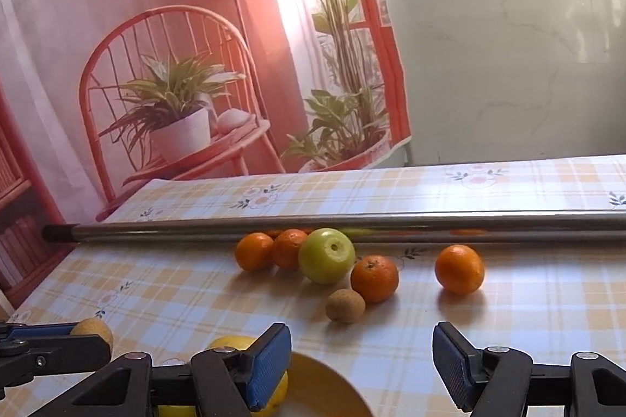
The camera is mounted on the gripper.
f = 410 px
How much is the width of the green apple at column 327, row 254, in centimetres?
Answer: 4.7 cm.
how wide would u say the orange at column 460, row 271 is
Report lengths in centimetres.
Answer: 3.7 cm.
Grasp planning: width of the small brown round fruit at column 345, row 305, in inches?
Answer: 1.1 in.
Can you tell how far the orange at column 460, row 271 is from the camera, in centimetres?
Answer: 29.2 cm.
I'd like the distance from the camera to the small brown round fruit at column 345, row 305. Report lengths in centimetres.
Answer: 29.8 cm.
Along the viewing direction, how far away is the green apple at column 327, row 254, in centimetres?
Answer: 32.7 cm.
